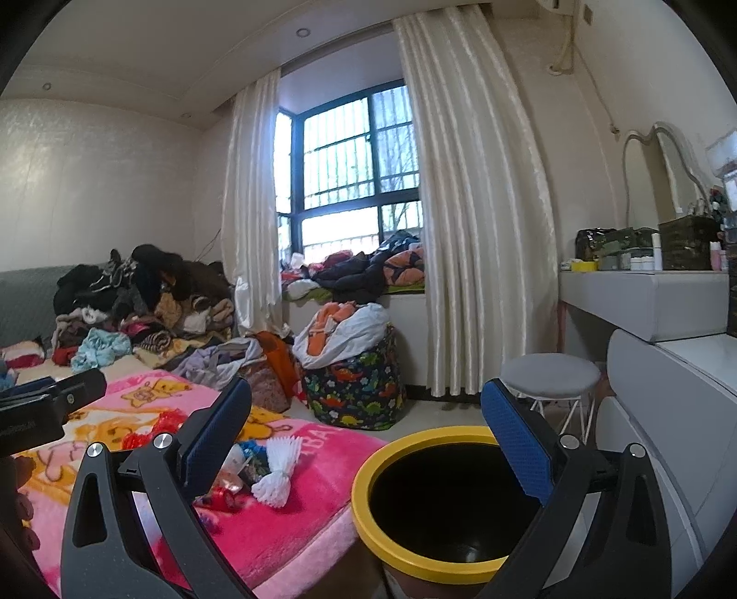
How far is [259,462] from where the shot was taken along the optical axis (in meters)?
0.330

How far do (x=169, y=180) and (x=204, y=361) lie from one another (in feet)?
6.702

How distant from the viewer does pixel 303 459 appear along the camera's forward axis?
381 mm

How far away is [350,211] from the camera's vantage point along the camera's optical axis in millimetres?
2518

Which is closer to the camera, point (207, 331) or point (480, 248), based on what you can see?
point (480, 248)

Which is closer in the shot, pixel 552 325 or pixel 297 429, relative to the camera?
pixel 297 429

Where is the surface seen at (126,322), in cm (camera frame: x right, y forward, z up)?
(-147.4, 126.8, -12.4)

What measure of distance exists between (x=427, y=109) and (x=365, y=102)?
4.912ft

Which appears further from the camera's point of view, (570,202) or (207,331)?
(207,331)

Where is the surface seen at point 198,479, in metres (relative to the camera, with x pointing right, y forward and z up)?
(-0.053, 0.065, -0.056)

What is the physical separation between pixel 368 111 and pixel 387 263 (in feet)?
5.844

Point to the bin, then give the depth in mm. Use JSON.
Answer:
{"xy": [442, 502], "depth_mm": 372}

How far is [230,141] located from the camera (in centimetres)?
189.8

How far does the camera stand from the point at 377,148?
2.342 meters

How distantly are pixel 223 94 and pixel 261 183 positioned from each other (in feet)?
4.272

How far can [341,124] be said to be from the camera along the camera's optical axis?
8.167 ft

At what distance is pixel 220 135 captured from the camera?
227.2cm

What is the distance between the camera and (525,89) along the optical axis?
44.14 inches
